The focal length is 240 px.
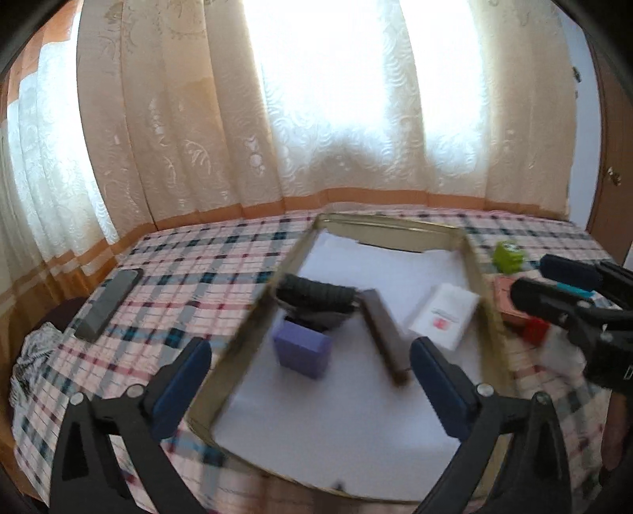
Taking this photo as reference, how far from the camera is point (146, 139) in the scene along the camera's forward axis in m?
0.348

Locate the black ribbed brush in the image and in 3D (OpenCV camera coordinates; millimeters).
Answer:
(316, 295), at (6, 20, 199)

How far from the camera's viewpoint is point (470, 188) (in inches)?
15.21

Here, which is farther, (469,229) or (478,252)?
(469,229)

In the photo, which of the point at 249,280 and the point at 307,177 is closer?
the point at 249,280

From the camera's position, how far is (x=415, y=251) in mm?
302

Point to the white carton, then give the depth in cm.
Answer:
(445, 314), 18.1 cm

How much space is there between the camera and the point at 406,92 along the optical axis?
28.6 cm

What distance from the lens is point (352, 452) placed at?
12.6 cm

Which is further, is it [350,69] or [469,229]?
[469,229]

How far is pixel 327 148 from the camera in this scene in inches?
15.70

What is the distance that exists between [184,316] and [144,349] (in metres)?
0.066

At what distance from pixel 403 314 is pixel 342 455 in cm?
14.4

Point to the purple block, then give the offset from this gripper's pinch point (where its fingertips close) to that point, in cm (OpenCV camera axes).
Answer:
[302,350], offset (-0.4, 2.0, 2.9)

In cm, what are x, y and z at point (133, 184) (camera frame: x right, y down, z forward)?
(-38.5, -18.8, 40.4)

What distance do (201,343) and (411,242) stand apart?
28.1cm

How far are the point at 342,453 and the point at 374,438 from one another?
2.4cm

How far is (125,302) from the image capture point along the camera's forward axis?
287 millimetres

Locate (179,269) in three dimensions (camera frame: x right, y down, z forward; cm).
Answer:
(-20.4, -0.2, 34.2)

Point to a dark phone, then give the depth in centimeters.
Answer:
[108,303], 27.8 centimeters

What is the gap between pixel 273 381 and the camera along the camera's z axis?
176 mm

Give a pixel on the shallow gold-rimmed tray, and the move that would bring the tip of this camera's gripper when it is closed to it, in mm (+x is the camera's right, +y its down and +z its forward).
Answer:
(257, 316), offset (-42, 3, 62)

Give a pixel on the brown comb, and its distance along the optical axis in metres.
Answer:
(385, 332), 0.179 metres
